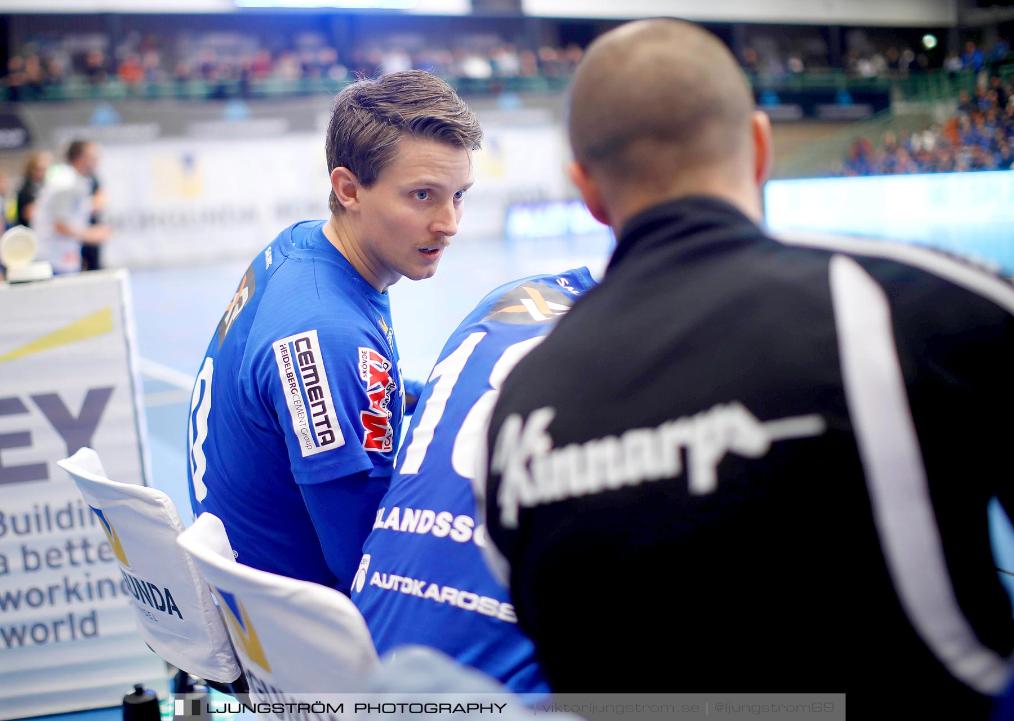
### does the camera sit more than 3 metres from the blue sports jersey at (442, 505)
no

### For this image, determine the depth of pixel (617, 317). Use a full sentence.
The estimated depth of pixel (617, 317) from the camera is 1.34 metres.

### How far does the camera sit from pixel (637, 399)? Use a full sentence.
Pixel (637, 399) sits 1.31 metres from the camera.

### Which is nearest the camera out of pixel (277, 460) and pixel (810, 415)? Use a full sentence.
From the camera's viewpoint, the closer of pixel (277, 460) and pixel (810, 415) is pixel (810, 415).

